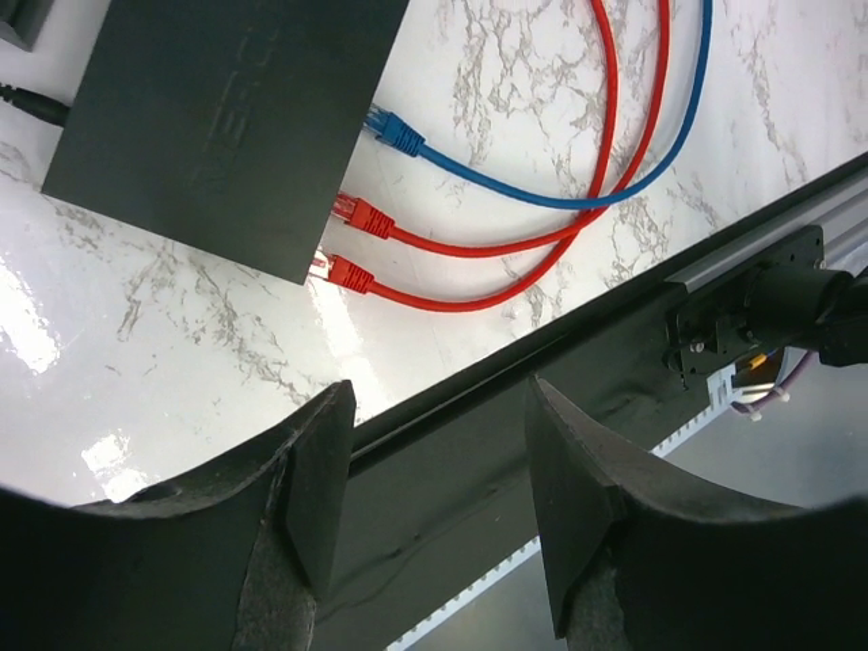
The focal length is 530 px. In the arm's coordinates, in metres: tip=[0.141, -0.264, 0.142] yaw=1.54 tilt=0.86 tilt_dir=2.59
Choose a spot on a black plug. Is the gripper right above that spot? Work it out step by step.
Black plug: pixel (46, 109)
Spot straight below the gripper: (304, 328)
Gap right in the picture ≈ -0.094 m
Gap up in the picture ≈ 0.090 m
Picture right, in the arm's axes = (cos(yaw), sin(yaw)) = (cos(1.54), sin(1.54)) = (0.031, 1.000)
Picture up, in the arm's axes = (-sin(yaw), cos(yaw)) = (-1.000, 0.031)
Move = gap right × picture right + gap up × picture up = -0.094 × (0.031, 1.000) + 0.090 × (-1.000, 0.031) = (-0.093, -0.091) m
Goal = tip + move = (0.141, -0.264) + (-0.093, -0.091) = (0.048, -0.355) m
Distance to move = √((-0.093)² + (-0.091)²) = 0.130 m
Lined up (within 0.02 m)? 0.130 ≥ 0.02, so no
